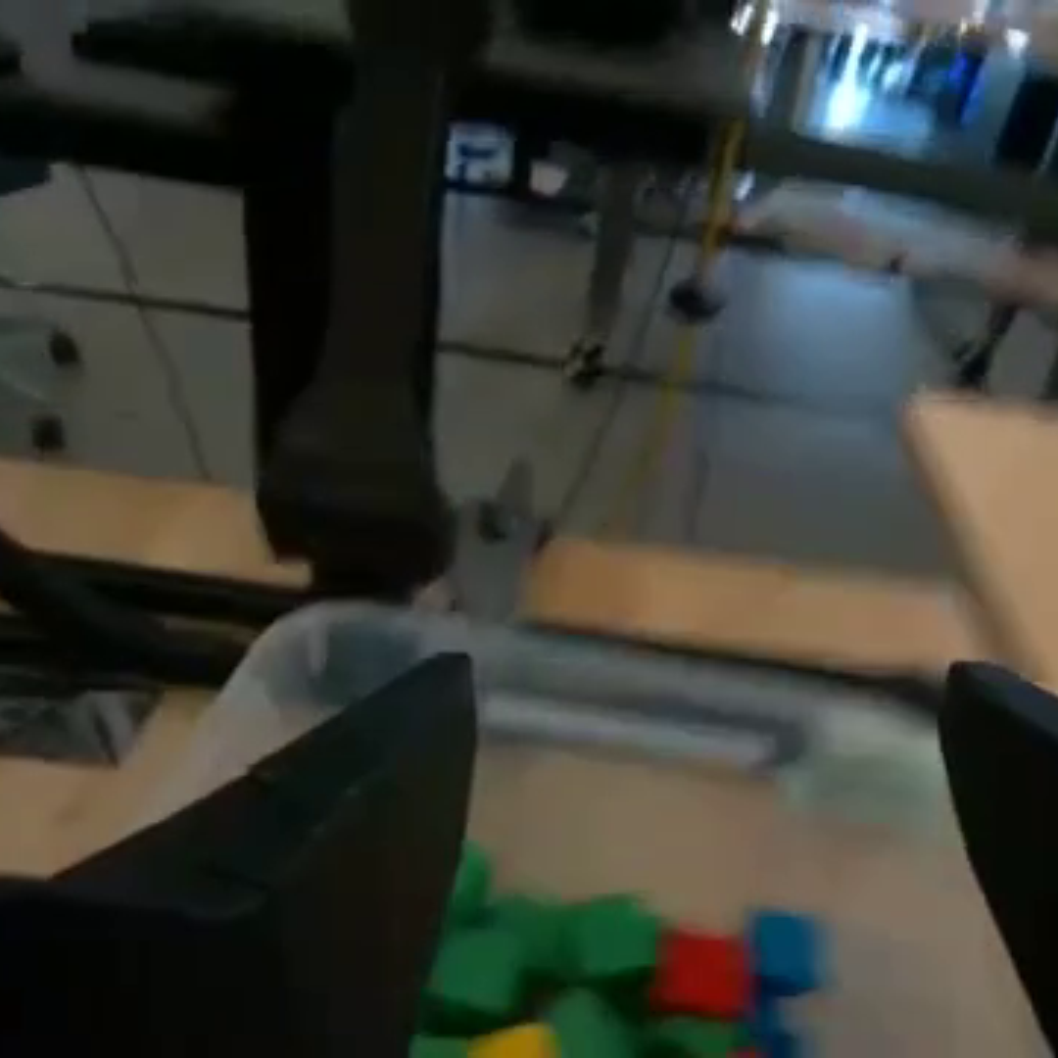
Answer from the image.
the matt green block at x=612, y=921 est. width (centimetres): 3
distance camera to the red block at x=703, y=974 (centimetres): 36
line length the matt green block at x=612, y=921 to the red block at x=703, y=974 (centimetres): 4
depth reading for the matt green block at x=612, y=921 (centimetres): 37
